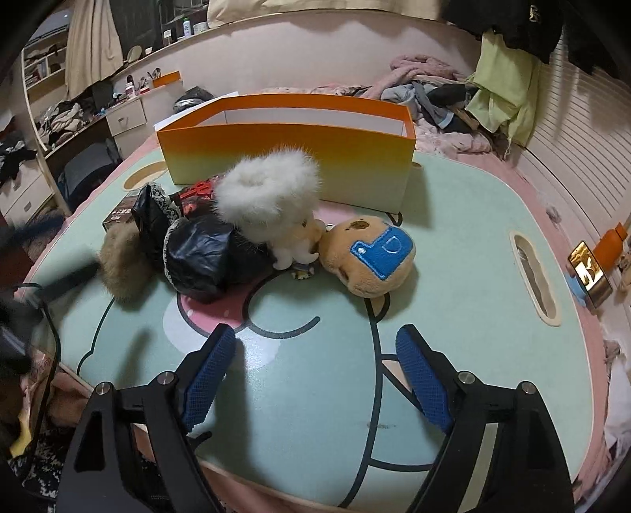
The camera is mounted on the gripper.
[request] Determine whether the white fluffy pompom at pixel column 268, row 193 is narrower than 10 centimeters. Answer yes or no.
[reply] yes
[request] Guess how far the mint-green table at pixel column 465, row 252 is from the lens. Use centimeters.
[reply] ~16.3 centimeters
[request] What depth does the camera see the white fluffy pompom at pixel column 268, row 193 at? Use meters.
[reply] ~0.108 meters
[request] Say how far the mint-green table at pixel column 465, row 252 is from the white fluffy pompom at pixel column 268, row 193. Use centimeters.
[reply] ~15.2 centimeters
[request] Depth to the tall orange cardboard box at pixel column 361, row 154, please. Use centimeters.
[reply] ~15.4 centimeters
